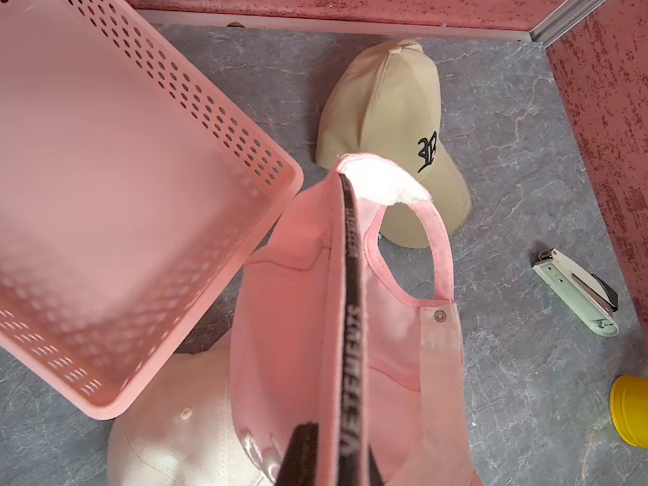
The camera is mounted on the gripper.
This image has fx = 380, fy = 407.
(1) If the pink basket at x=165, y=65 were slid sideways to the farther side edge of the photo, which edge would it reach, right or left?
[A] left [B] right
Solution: B
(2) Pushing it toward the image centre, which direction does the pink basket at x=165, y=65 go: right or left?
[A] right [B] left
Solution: A
